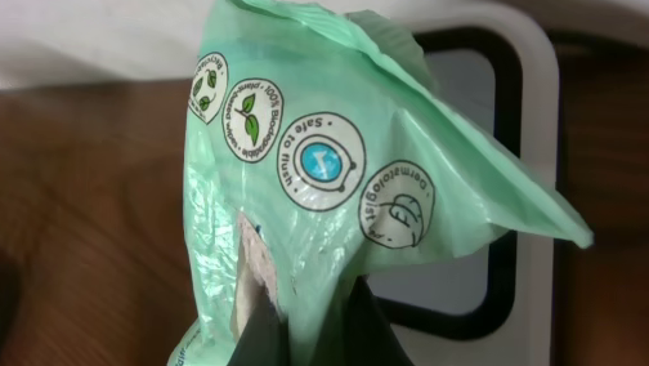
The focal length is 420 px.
Operator: how far apart the point at x=614, y=86 and the point at x=517, y=327
(Unit: metres) A rough figure will do.
Robot: 0.12m
Operator: Verify: the point at x=614, y=86 has smaller depth from the camera than the point at x=551, y=254. True or false?
Robot: False
Operator: How far off is the point at x=408, y=77 from whoever took this picture? (Unit: metres) A rough figure will do.
Robot: 0.08m
Operator: Where along the depth axis is the point at x=85, y=50, counting from the camera? (Unit: metres) A rough figure will do.
Robot: 0.37m
